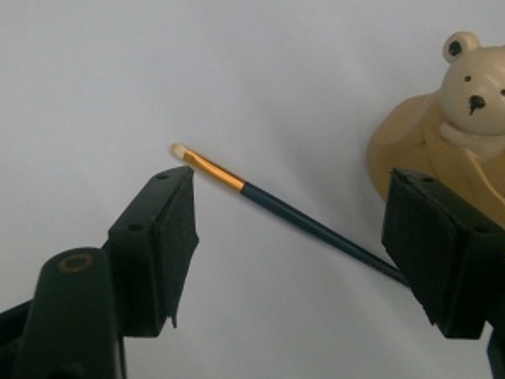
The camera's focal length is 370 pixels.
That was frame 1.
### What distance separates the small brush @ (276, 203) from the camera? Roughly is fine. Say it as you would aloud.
nineteen centimetres

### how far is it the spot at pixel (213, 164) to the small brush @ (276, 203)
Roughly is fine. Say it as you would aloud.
four centimetres

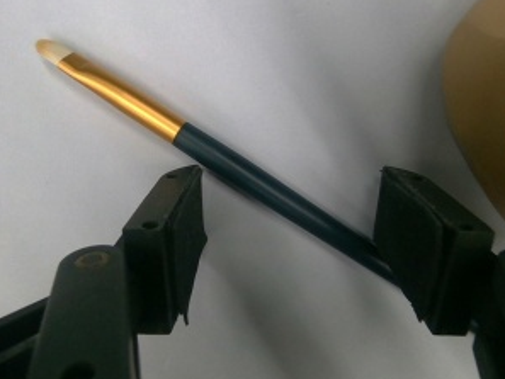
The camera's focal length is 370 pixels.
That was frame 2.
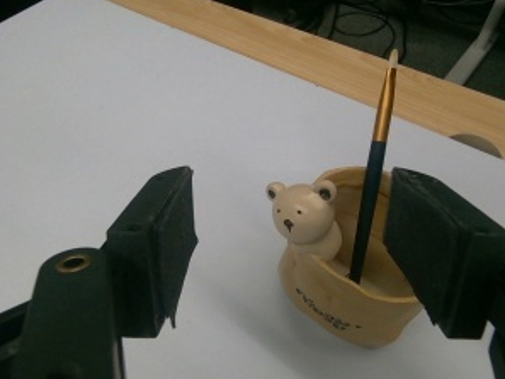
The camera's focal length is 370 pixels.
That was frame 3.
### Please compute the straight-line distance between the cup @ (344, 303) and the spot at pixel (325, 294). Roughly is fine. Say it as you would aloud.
one centimetre

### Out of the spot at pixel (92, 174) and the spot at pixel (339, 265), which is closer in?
the spot at pixel (339, 265)

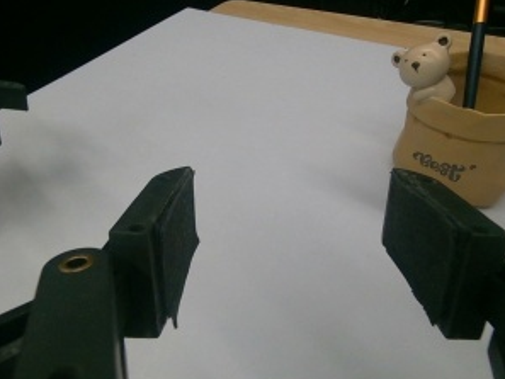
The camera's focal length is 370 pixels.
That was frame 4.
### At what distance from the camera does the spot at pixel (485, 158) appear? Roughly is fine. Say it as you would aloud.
twenty-one centimetres

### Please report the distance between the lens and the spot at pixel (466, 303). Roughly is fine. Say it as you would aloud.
seven centimetres

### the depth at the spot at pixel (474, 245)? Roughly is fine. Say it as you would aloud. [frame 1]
seven centimetres

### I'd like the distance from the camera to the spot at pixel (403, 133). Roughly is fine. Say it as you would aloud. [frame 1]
sixteen centimetres

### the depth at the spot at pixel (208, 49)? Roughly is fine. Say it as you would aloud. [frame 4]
fifty-one centimetres

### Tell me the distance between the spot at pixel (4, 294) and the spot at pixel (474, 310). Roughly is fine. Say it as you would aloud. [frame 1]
twenty centimetres

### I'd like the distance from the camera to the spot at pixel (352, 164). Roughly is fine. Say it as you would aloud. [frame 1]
twenty centimetres

